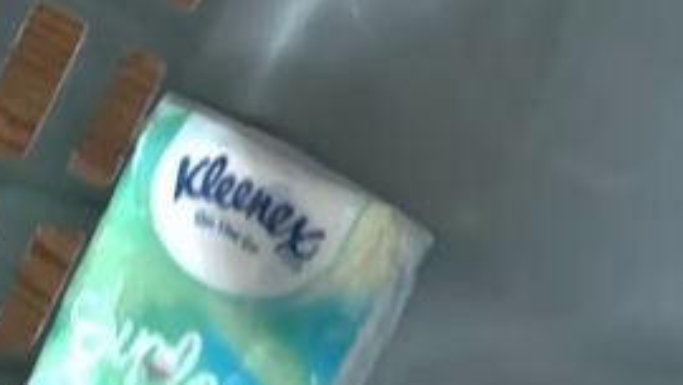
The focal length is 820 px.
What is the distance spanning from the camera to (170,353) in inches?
5.44

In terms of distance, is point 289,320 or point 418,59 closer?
point 289,320

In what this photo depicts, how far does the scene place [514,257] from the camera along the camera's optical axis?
15.0 cm

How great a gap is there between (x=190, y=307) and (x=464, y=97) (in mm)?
64

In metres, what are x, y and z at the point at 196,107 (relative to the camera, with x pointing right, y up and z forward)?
(-0.027, 0.015, 0.148)

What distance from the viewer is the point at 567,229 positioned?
147mm

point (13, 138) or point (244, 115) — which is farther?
point (244, 115)

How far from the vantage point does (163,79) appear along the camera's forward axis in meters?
0.153

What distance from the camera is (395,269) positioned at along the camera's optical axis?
13.7cm

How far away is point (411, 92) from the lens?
0.160m

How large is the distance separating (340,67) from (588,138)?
1.95 inches

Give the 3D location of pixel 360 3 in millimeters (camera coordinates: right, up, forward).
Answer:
(4, 38, 165)

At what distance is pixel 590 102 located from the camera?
0.148 meters

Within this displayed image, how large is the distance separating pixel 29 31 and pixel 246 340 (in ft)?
0.197

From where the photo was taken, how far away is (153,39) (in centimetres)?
14.7

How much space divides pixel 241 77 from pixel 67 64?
0.130 feet

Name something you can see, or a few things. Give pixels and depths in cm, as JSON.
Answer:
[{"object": "Kleenex tissue pack", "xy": [226, 345], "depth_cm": 13.6}]
